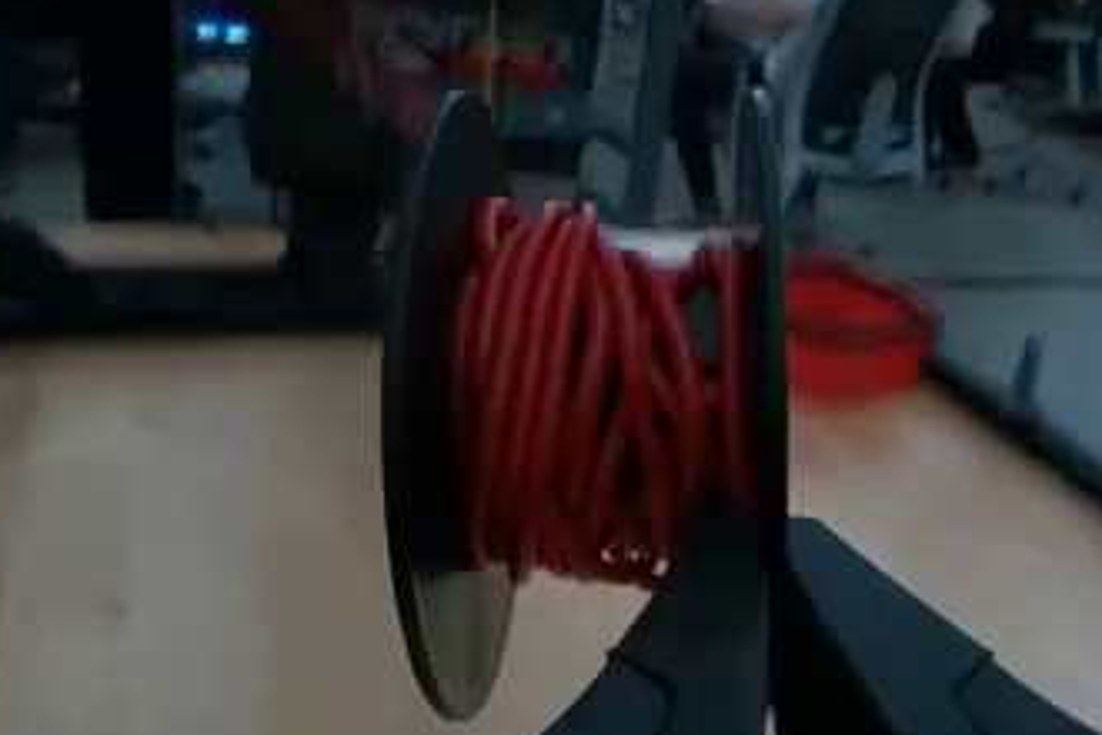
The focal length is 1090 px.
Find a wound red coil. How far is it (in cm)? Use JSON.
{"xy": [596, 405], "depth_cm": 11.3}
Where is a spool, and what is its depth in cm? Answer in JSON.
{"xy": [455, 599], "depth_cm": 11.6}
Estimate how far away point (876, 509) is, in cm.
55.6
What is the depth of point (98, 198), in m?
0.973
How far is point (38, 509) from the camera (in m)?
0.444
